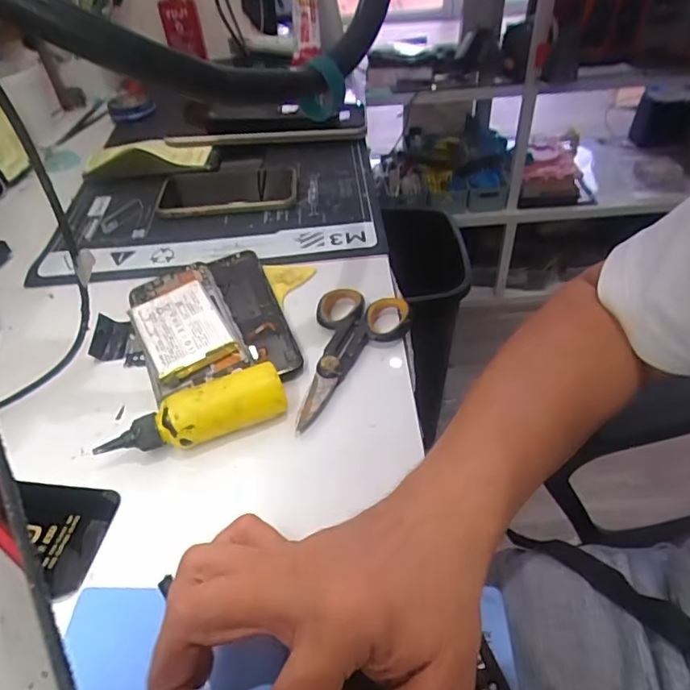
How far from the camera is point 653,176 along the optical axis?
145.1cm

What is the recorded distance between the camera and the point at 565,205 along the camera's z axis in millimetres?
1453

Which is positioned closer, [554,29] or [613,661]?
[613,661]

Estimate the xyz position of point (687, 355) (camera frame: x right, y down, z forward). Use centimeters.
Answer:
(21.6, 0.6, 33.7)

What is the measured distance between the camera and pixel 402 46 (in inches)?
63.01

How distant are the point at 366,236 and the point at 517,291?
115.5 cm

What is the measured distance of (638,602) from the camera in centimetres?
41.1

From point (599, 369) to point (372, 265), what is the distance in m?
0.22

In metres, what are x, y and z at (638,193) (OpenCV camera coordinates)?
(0.798, -0.413, 1.454)

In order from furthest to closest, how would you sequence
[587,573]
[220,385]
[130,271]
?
[130,271]
[587,573]
[220,385]

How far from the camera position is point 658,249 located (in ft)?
1.09

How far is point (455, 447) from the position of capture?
0.959 ft

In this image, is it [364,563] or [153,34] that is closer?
[364,563]

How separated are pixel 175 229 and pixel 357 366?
275 millimetres

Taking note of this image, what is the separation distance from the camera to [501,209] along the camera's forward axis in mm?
1413

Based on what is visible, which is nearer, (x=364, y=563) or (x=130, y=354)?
(x=364, y=563)

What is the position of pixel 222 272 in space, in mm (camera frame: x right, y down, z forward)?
(-111, -65, 484)

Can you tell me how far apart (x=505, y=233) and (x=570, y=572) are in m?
1.12

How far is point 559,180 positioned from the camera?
144.8 cm

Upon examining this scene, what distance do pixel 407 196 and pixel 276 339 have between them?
1045 mm

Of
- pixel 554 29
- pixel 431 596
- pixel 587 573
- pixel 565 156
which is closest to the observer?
pixel 431 596

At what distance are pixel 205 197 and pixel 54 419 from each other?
0.36 metres

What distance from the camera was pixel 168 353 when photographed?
1.313ft
